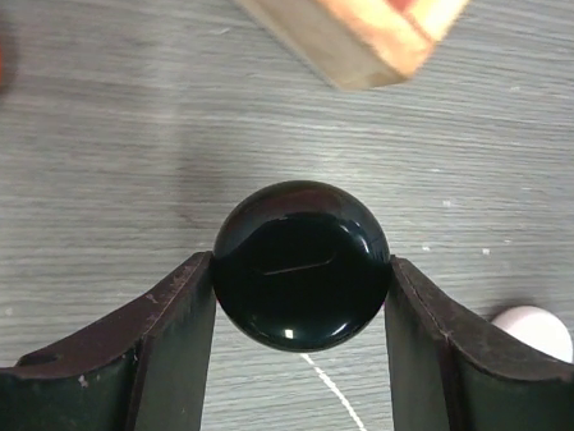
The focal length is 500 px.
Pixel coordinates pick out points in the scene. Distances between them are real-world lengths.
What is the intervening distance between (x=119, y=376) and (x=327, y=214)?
0.227 ft

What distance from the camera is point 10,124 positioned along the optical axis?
0.560 feet

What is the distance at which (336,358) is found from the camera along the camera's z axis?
225mm

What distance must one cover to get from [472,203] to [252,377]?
12.7cm

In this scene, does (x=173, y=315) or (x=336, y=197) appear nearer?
(x=173, y=315)

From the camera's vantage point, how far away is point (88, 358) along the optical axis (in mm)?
74

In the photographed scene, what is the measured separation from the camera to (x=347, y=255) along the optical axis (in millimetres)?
129

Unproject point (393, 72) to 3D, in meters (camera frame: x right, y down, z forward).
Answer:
(0.033, -0.044, 0.154)

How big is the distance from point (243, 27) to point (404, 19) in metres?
0.07

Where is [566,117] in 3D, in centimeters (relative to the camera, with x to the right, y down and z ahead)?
(13.8, -4.9, 24.1)

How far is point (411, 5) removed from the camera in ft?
0.49

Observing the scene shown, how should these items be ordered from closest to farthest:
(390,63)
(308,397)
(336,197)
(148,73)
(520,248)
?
1. (336,197)
2. (390,63)
3. (148,73)
4. (308,397)
5. (520,248)

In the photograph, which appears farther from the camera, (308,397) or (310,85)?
(308,397)

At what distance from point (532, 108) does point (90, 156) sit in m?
0.20

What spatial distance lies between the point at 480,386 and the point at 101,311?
0.16 m

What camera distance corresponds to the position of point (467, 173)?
229 millimetres

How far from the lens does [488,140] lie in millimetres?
229

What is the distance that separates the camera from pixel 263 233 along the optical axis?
12.8 cm

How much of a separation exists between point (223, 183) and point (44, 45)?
0.253 feet

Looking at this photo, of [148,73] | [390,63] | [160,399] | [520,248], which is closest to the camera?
[160,399]

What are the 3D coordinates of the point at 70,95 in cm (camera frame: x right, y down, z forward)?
(-7.5, -4.2, 17.5)

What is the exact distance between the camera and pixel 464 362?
0.07 metres

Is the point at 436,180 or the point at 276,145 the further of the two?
the point at 436,180
